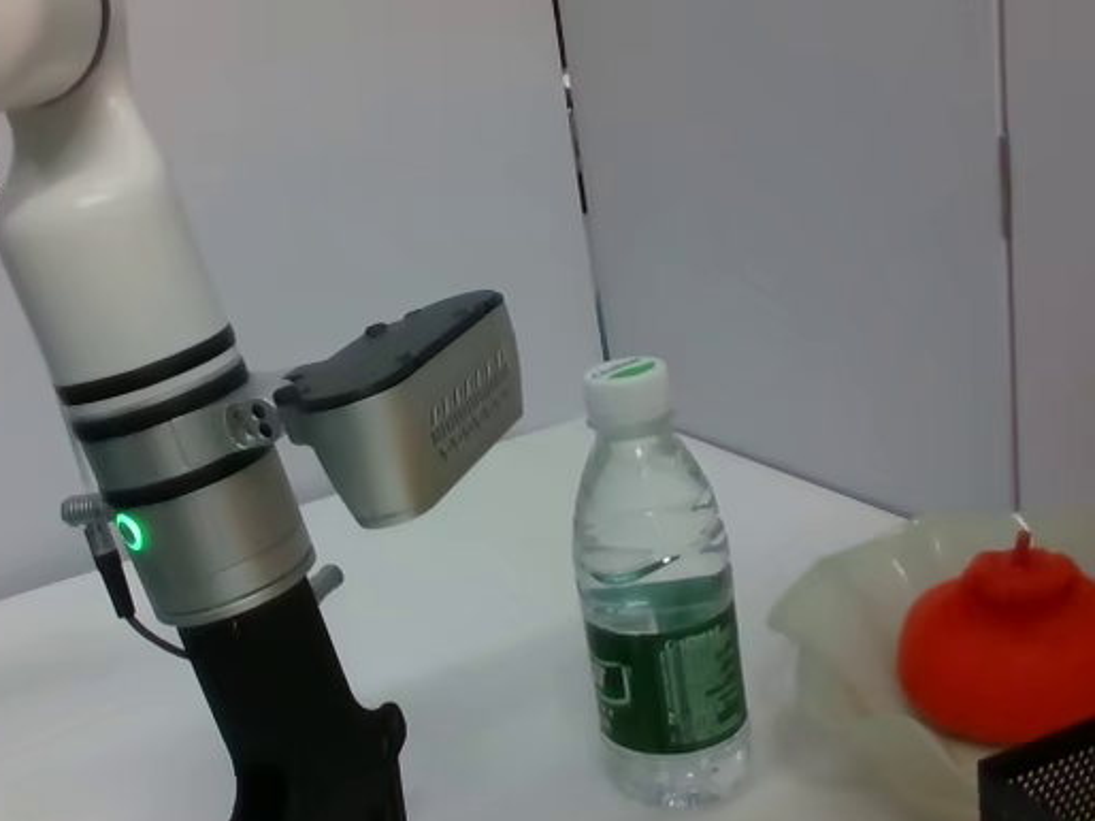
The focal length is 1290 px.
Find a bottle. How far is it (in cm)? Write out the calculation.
Pixel: (661, 630)
Endpoints: (620, 358), (689, 805)
Size in the image = √((689 − 620)² + (805 − 358)²) = 452 px
Real size ≈ 17.8 cm
Distance = focal length × real size / size in the image = 1290 × 17.8 / 452 = 50.8 cm
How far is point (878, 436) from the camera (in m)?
0.730
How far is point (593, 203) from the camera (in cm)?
94.8
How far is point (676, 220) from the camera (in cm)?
85.4
